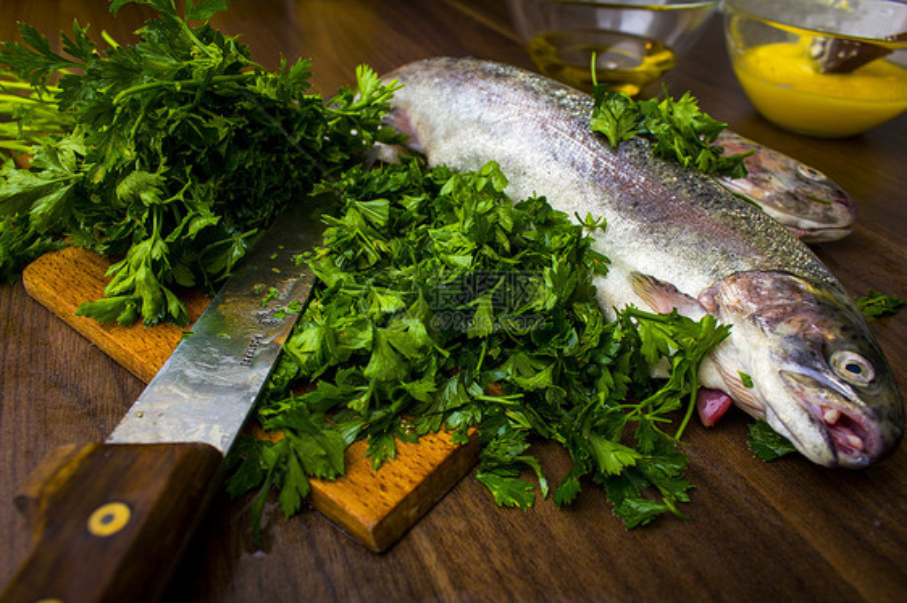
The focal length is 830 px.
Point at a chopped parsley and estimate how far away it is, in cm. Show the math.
Location: (476, 349)
Endpoints: (307, 310), (694, 397)
Apparent span = √((694 − 307)² + (397 − 310)²) = 397 px
True span ≈ 14.3 cm
Depth = focal length × true span / apparent span = 830 × 14.3 / 397 = 29.9 cm
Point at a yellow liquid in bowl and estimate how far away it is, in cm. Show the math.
Location: (819, 91)
Endpoints: (738, 76), (906, 107)
Apparent span = √((906 − 738)² + (107 − 76)²) = 171 px
True span ≈ 10.5 cm
Depth = focal length × true span / apparent span = 830 × 10.5 / 171 = 51.0 cm
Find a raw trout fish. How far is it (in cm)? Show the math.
Location: (672, 252)
Endpoints: (410, 63), (899, 426)
Apparent span = √((899 − 410)² + (426 − 63)²) = 609 px
True span ≈ 25.1 cm
Depth = focal length × true span / apparent span = 830 × 25.1 / 609 = 34.2 cm
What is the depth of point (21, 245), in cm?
35.3
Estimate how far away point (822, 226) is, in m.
0.411
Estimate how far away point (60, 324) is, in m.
0.338
